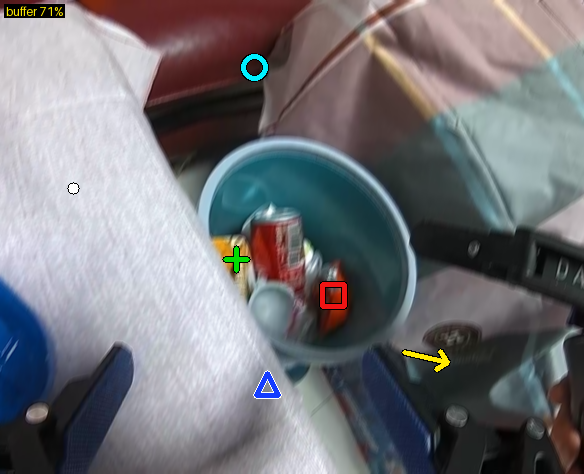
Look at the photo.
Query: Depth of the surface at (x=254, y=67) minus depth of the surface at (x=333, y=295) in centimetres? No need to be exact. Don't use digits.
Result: Fourteen centimetres
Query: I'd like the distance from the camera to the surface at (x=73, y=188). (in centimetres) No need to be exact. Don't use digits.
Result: Fifteen centimetres
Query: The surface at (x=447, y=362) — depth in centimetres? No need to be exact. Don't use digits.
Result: Forty centimetres
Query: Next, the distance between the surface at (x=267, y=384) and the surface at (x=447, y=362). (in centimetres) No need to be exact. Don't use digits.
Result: Thirty-five centimetres
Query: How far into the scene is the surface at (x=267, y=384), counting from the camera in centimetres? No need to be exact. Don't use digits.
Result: Sixteen centimetres
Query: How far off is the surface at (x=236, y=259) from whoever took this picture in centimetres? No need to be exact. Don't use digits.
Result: Thirty-four centimetres
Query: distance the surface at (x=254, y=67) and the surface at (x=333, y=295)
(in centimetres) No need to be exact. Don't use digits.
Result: Forty-one centimetres
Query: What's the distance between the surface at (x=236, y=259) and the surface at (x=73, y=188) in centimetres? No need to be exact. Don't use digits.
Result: Twenty-one centimetres
